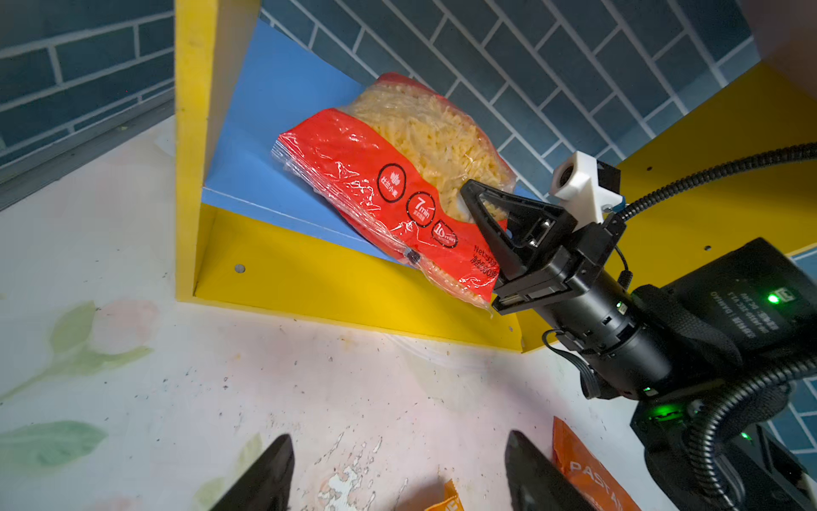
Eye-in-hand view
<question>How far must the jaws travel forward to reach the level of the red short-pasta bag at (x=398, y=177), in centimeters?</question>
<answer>Depth-wise, along the approach, the red short-pasta bag at (x=398, y=177) lies in front of the fingers by 14.3 cm.</answer>
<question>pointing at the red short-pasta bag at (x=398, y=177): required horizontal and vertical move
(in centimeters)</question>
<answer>The planar move that aligns the end effector with the red short-pasta bag at (x=398, y=177) is 0.3 cm right and 5.8 cm up.</answer>
